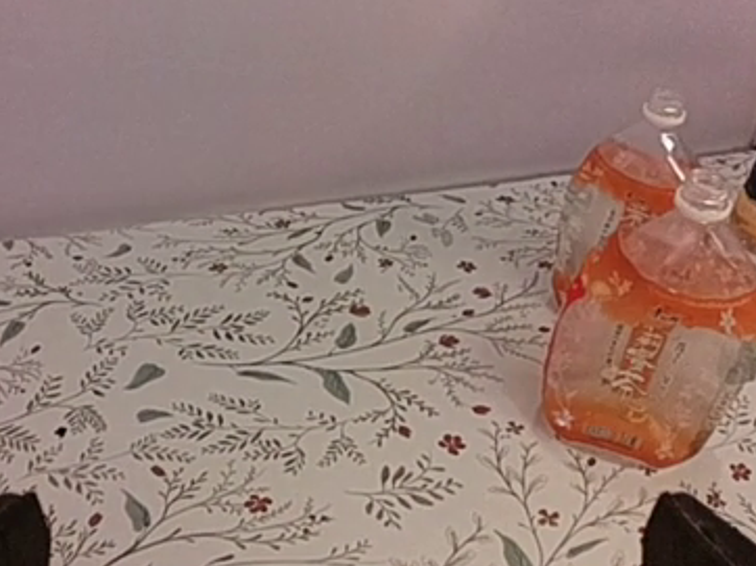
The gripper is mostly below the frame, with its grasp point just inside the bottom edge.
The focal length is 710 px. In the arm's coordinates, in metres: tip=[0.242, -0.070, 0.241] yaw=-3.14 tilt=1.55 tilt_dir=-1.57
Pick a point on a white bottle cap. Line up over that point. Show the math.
White bottle cap: pixel (704, 197)
Where the gripper would land: below the picture
Offset right in the picture ≈ 0.193 m
Offset up in the picture ≈ 0.240 m
Picture right, in the arm's axes = (cos(yaw), sin(yaw)) = (cos(-3.14), sin(-3.14)) = (-1.000, -0.002)
Picture up, in the arm's axes = (-sin(yaw), cos(yaw)) = (0.002, -1.000)
Move = offset right × picture right + offset up × picture up = 0.193 × (-1.000, -0.002) + 0.240 × (0.002, -1.000) = (-0.193, -0.240) m
Goal = tip + move = (0.242, -0.070) + (-0.193, -0.240) = (0.049, -0.310) m
Distance to move = √((-0.193)² + (-0.240)²) = 0.308 m
Already lined up (within 0.02 m)? 0.308 ≥ 0.02, so no
